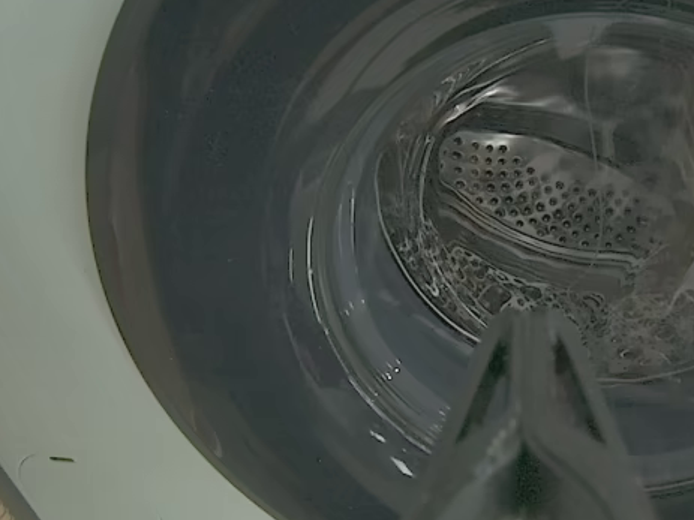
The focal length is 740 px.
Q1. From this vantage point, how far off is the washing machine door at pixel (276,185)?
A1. About 408 millimeters from the camera.

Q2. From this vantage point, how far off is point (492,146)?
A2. About 396 millimeters from the camera.

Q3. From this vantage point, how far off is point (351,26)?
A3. About 351 millimeters from the camera.

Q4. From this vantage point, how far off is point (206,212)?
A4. About 425 millimeters from the camera.

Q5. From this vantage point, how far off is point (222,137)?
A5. About 400 millimeters from the camera.

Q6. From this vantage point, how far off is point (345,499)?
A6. About 484 millimeters from the camera.

